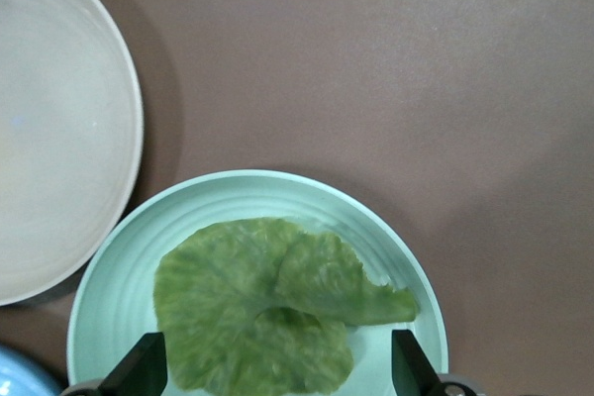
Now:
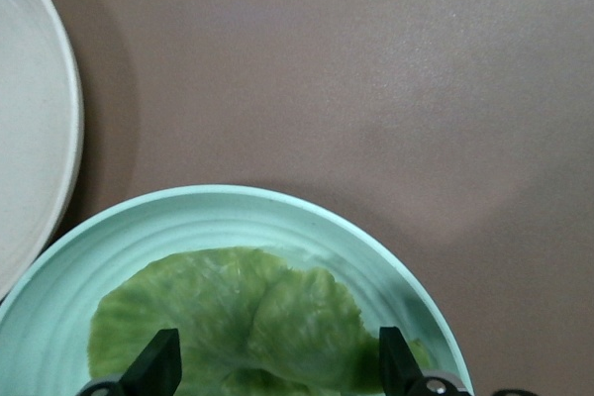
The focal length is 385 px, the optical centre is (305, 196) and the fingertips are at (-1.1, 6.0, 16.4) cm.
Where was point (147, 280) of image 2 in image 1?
[195, 243]
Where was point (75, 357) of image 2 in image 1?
[142, 302]
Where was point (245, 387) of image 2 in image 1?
[272, 323]
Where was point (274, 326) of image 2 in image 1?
[294, 275]
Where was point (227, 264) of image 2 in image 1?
[256, 231]
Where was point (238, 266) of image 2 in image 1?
[265, 232]
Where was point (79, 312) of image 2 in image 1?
[144, 267]
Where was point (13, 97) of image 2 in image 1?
[83, 101]
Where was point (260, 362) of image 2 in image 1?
[285, 302]
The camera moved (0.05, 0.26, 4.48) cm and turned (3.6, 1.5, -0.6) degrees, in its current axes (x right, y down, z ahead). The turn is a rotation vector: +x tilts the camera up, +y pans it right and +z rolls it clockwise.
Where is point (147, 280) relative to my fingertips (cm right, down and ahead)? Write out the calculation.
In image 1: (195, 243)
Lens distortion: small
Corrected for the turn = (195, 243) rotated by (-3.6, -1.5, 0.6) degrees = (182, 267)
Shift in x = 182 - 147 = 35 px
Pixels from centre = 182 - 305 = -123 px
Depth = (focal length * move right - pixels from centre * move ahead) / shift = (385 * 0.05 - (-123) * 4.48) / 35 = (19.25 - (-551.04)) / 35 = 570.29 / 35 = 16.3 cm
Right of the camera = (x - centre x) * depth / focal length = (147 - 305) * 16.3 / 385 = -6.7 cm
Down from the camera = (y - centre y) * depth / focal length = (280 - 196) * 16.3 / 385 = 3.6 cm
Offset = (right, down, depth) - fingertips = (-6.7, 3.6, 16.3) - (-1.1, 6.0, 16.4) = (-5.6, -2.4, -0.1) cm
Between the fingers? no
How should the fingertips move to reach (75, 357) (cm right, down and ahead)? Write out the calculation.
In image 1: (142, 302)
Lens distortion: small
Corrected for the turn = (142, 302) rotated by (-3.6, -1.5, 0.6) degrees = (125, 328)
Shift in x = 125 - 75 = 50 px
Pixels from centre = 125 - 305 = -180 px
Depth = (focal length * move right - pixels from centre * move ahead) / shift = (385 * 0.05 - (-180) * 4.48) / 50 = (19.25 - (-806.4)) / 50 = 825.65 / 50 = 16.5 cm
Right of the camera ~ -10.0 cm
Down from the camera ~ 7.0 cm
Offset = (right, down, depth) - fingertips = (-10.0, 7.0, 16.5) - (-1.1, 6.0, 16.4) = (-8.9, 1.0, 0.1) cm
Between the fingers? no
